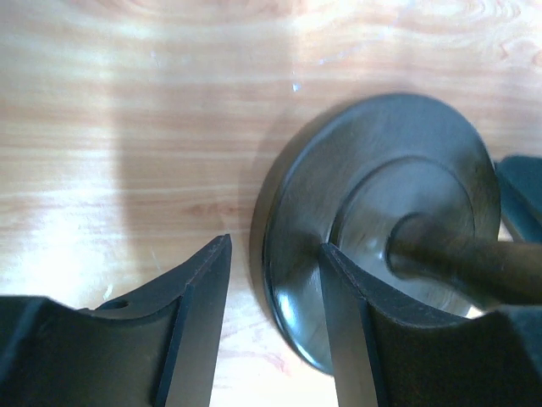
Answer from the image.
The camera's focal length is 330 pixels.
the surface at (x=174, y=156) camera distance (centimeters) = 14.3
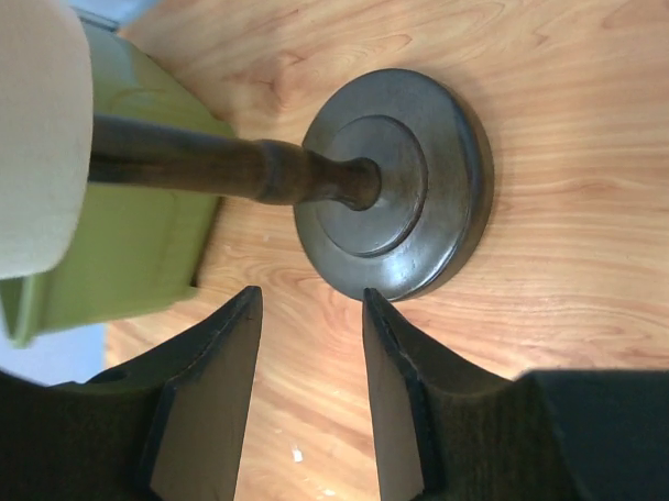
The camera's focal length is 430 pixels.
the surface at (x=219, y=220) camera distance (centimeters) = 45.2
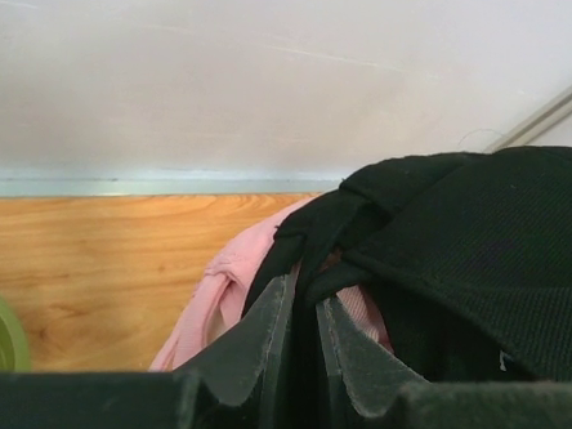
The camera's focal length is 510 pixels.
the surface at (x=478, y=98) camera distance (centimeters) = 71.6
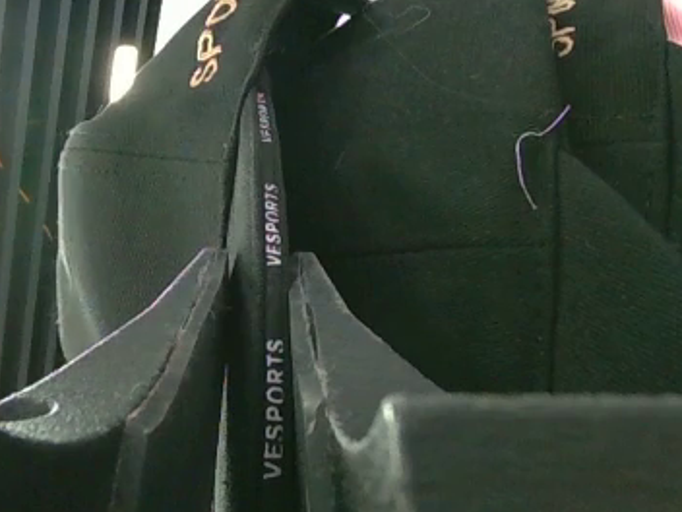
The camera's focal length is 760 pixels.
the surface at (x=239, y=311) camera distance (centimeters) = 12.5
